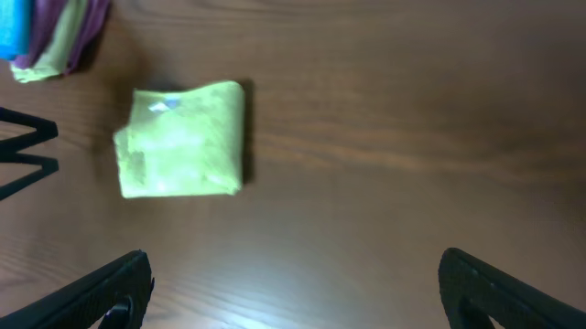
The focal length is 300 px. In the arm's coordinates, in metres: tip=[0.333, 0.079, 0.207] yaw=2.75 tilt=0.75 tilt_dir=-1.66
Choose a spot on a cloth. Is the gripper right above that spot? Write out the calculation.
Cloth: at (178, 142)
Going straight down, the gripper lands at: (348, 255)
Gap right in the image ≈ -0.178 m
Gap up in the image ≈ 0.120 m
Image right, in the arm's axes = (cos(yaw), sin(yaw)) = (cos(2.75), sin(2.75)) = (-0.924, 0.382)
Image up, in the arm's axes = (-sin(yaw), cos(yaw)) = (-0.382, -0.924)
Move = gap right * image right + gap up * image up = -0.178 * (-0.924, 0.382) + 0.120 * (-0.382, -0.924) = (0.119, -0.179) m
Goal = tip + move = (0.333, 0.079) + (0.119, -0.179) = (0.452, -0.100) m
Length of the move = sqrt(0.119^2 + (-0.179)^2) = 0.215 m
Lined up (within 0.02 m)? 0.215 >= 0.02, so no
